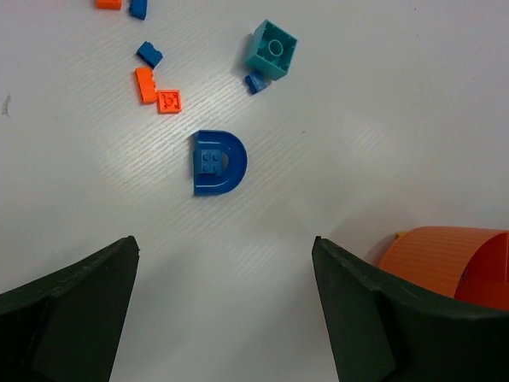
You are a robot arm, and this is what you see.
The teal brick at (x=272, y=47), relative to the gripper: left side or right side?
Right.
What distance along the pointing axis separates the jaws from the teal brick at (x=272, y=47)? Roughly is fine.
19 centimetres.
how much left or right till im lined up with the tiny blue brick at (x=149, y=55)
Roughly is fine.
6 centimetres to the left.
